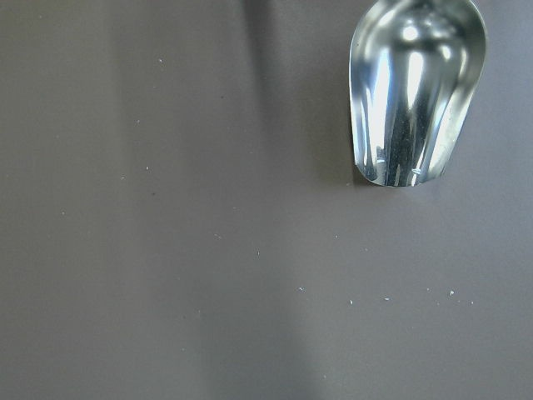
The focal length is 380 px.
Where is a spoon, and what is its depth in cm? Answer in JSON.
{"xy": [417, 58], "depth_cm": 29.4}
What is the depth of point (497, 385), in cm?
30.5
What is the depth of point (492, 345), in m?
0.306
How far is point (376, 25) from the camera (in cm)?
29.1
